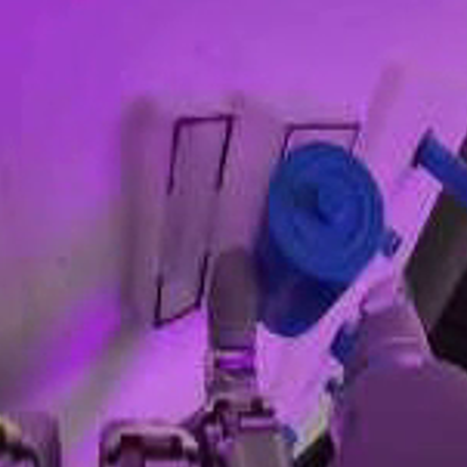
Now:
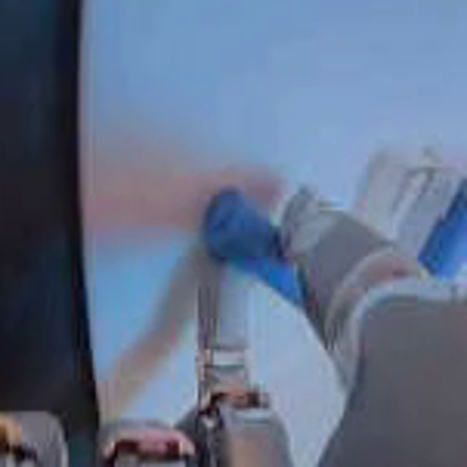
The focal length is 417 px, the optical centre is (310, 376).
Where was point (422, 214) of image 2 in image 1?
[238, 188]
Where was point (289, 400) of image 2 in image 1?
out of view
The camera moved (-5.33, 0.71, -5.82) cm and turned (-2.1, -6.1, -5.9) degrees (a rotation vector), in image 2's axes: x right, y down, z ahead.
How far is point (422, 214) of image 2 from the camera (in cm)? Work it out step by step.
Match in image 1: (238, 188)
Lens distortion: too large to triangulate
Depth by eye ≈ 17.6 cm
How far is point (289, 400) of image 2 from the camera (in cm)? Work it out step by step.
Match in image 1: out of view, so can't triangulate
Depth by eye ≈ 24.1 cm
